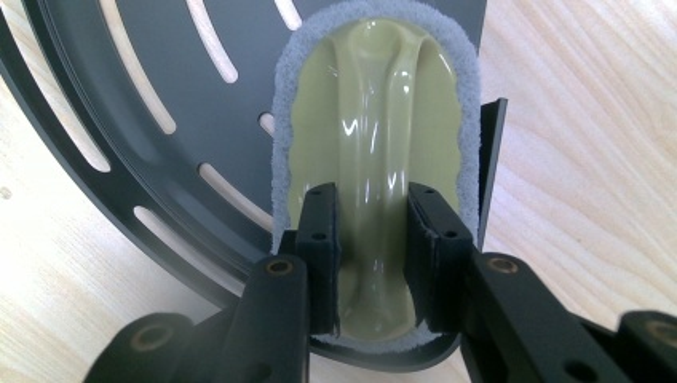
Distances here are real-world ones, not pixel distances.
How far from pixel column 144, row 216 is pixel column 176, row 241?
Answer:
The distance is about 2.1 cm.
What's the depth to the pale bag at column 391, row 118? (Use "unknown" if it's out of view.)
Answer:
unknown
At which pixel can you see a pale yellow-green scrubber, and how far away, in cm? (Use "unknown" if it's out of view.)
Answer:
column 376, row 150, 9.3 cm
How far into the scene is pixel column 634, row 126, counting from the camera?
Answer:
Around 17.7 cm.
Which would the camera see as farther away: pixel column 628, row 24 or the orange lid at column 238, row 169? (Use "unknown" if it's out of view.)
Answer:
unknown
